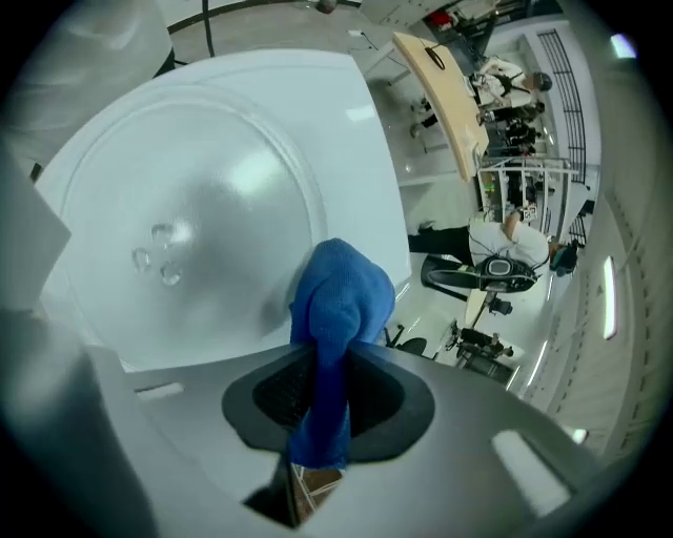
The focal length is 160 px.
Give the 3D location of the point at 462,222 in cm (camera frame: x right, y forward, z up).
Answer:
(219.2, 226.3, 70.0)

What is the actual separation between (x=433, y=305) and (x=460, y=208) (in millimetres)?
1684

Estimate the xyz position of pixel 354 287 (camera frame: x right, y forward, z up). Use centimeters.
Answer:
(1.2, 9.6, -1.5)

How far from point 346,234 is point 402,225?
0.080 m

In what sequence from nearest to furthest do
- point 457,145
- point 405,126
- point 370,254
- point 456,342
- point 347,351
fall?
1. point 347,351
2. point 370,254
3. point 457,145
4. point 405,126
5. point 456,342

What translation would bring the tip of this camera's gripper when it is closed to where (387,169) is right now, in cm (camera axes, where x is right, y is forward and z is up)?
(6.6, 5.2, 15.7)

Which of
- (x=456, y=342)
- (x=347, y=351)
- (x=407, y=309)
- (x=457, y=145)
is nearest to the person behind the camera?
(x=347, y=351)

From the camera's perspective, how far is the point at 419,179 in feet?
3.533

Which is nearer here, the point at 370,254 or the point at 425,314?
the point at 370,254

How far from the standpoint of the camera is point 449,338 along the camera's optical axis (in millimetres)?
3272

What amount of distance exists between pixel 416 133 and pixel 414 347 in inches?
94.01

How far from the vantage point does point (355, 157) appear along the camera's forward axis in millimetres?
139

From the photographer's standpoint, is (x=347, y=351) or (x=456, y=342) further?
(x=456, y=342)

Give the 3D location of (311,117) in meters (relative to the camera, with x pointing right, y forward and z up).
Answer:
(-0.021, 0.112, 0.131)

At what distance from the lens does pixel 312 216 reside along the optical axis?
135mm

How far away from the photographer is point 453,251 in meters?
1.166

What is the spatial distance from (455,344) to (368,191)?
510.4cm

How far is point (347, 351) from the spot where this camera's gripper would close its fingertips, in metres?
0.023

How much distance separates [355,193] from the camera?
0.485 ft

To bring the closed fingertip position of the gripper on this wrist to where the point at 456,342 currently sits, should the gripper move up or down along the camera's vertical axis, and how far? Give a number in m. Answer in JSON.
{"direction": "down", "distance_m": 2.054}

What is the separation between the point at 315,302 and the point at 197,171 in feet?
0.423

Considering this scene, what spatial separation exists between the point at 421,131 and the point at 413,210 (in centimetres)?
102.3

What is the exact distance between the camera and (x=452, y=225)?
2114 mm

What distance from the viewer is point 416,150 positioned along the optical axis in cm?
146.2

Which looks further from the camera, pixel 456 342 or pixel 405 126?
pixel 456 342

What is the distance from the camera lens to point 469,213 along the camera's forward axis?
7.789 ft
